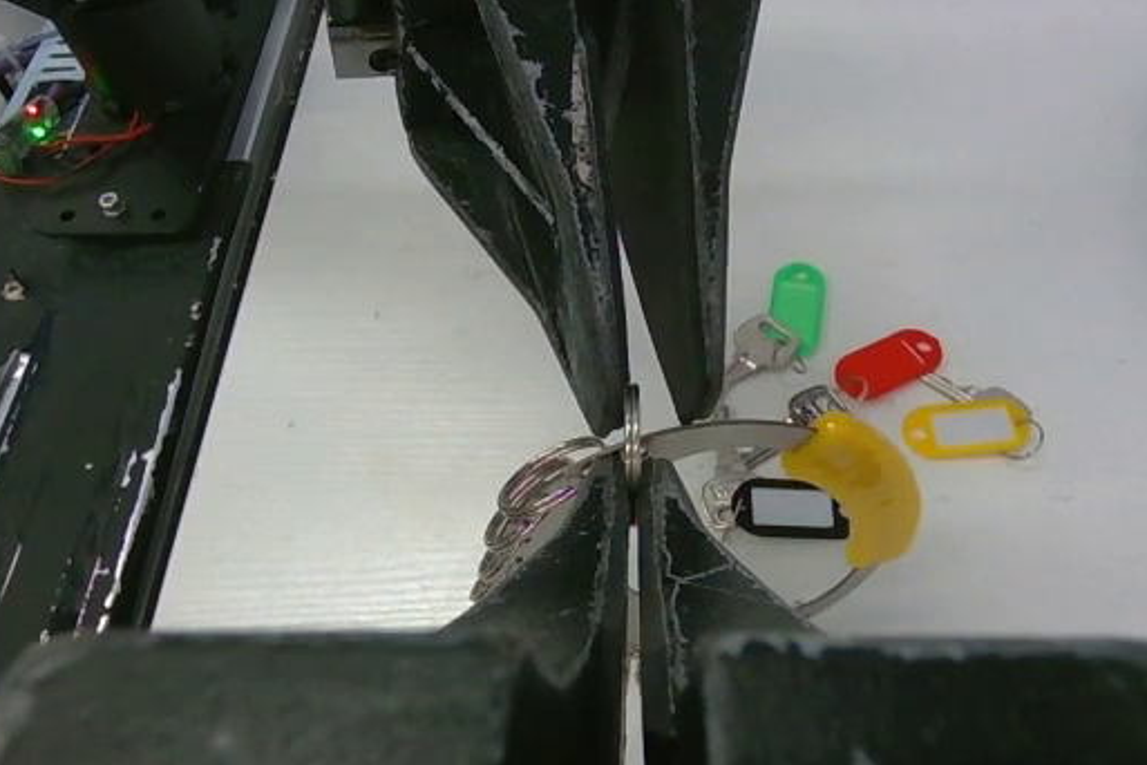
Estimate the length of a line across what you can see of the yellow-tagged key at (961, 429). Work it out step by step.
True size ≈ 4.8 cm
Endpoints: (904, 436), (1028, 422)
Apparent size = √((1028 − 904)² + (436 − 422)²) = 125 px
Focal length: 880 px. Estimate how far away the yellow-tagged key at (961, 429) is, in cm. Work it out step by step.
Distance = focal length × true size ÷ apparent size = 880 × 4.8 ÷ 125 = 33.8 cm
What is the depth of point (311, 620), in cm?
29.7
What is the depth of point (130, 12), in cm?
36.3
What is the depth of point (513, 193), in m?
0.162
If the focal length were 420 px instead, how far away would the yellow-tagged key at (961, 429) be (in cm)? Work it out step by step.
Distance = focal length × true size ÷ apparent size = 420 × 4.8 ÷ 125 = 16.1 cm
